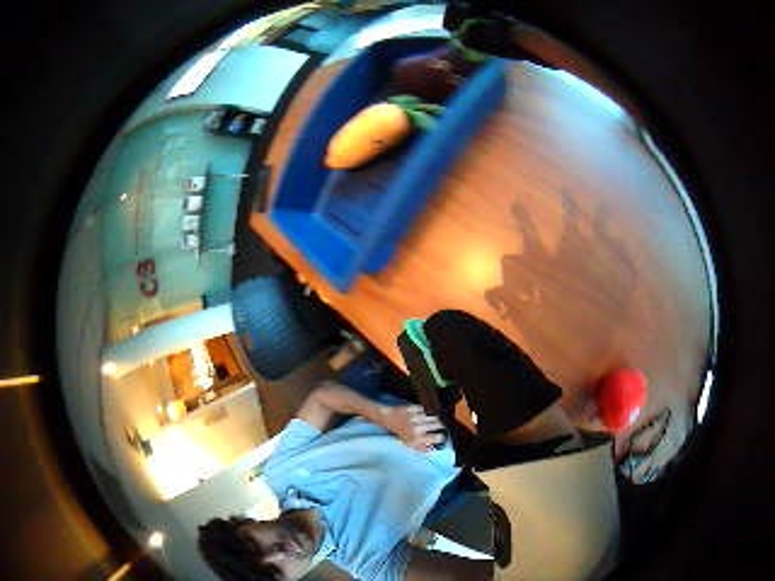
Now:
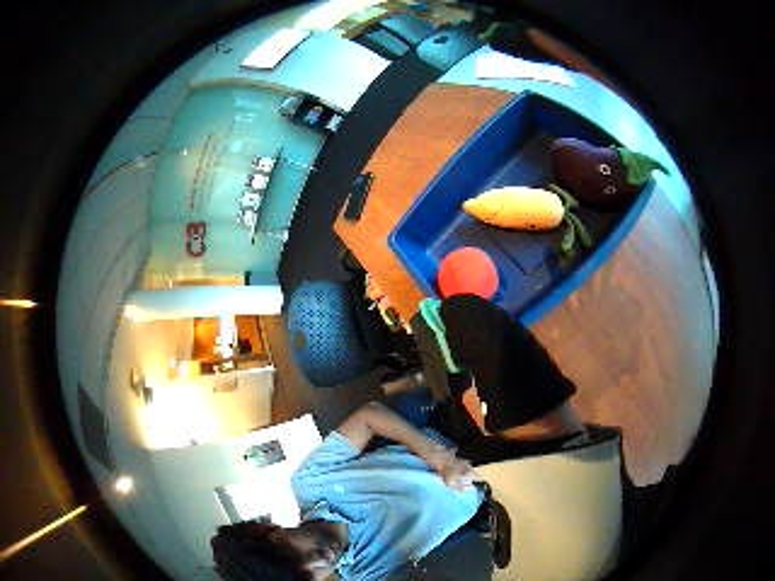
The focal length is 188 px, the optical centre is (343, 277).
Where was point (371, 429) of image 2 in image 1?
[326, 407]
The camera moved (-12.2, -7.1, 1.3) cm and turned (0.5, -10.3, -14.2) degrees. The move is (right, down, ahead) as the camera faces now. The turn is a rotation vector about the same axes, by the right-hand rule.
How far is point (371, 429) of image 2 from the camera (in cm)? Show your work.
In image 1: (326, 407)
Lens distortion: too large to triangulate
Depth by eye ≈ 38.7 cm
